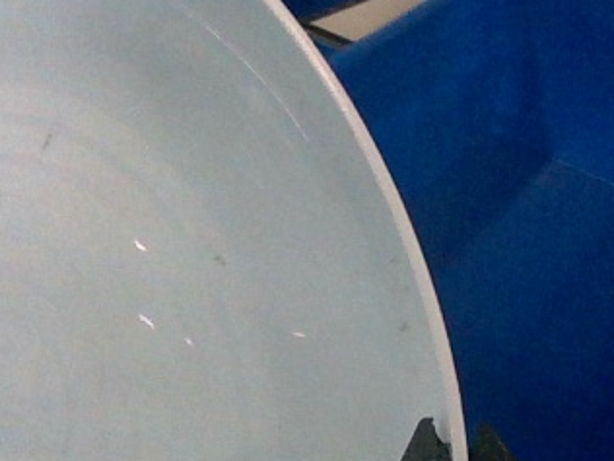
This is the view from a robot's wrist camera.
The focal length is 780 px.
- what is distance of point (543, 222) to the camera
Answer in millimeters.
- Its depth is about 627 millimeters.
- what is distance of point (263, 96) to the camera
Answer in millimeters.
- Its depth is about 101 millimeters.
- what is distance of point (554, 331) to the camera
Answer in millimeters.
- Its depth is about 536 millimeters.
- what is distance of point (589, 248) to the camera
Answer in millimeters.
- Its depth is about 604 millimeters.
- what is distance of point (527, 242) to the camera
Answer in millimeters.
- Its depth is about 608 millimeters.
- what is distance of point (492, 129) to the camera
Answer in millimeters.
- Its depth is about 706 millimeters.
